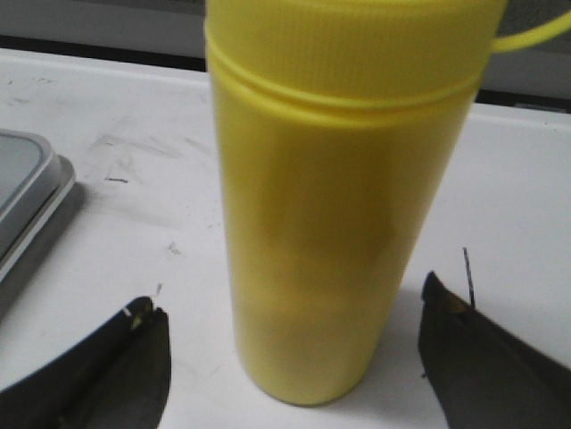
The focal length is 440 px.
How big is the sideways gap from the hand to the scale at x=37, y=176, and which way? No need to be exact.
left 13 cm
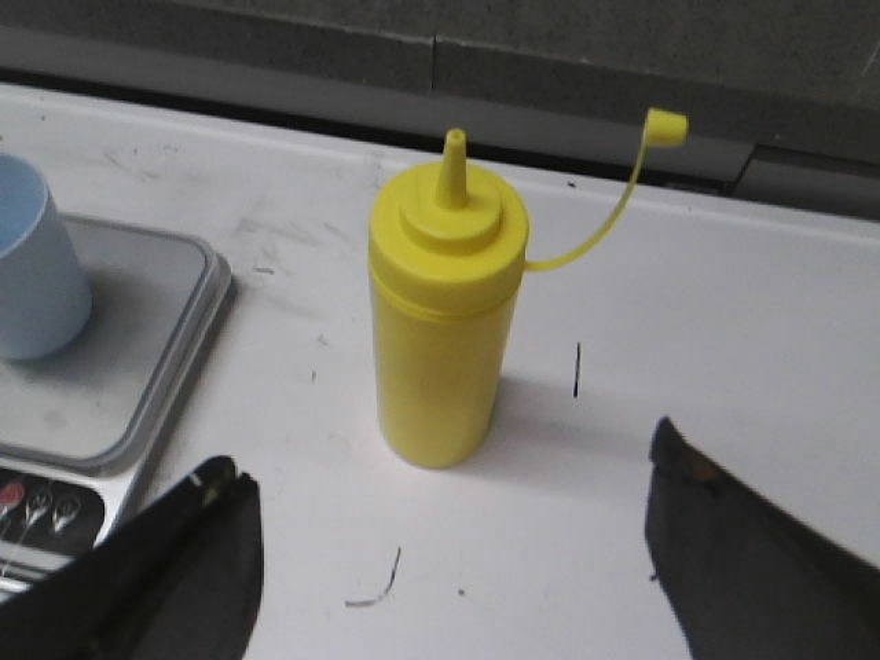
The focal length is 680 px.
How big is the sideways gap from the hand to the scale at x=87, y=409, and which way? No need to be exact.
left 18 cm
